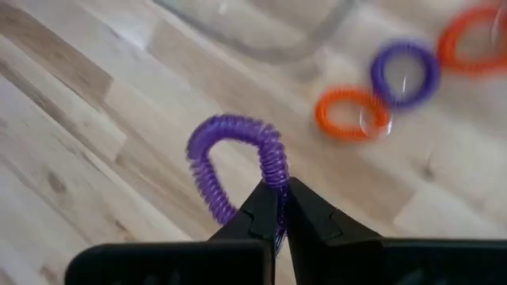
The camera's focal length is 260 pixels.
### Set the gripper width for the orange keychain at (345, 133): how wide is it?
5.8 centimetres

### Set the gripper width for the purple spring keychain at (400, 47): how wide is it?
5.1 centimetres

### Based on this photo, what's the distance between the orange keychain at (345, 133) and the purple spring keychain at (400, 47)?
7.8 centimetres

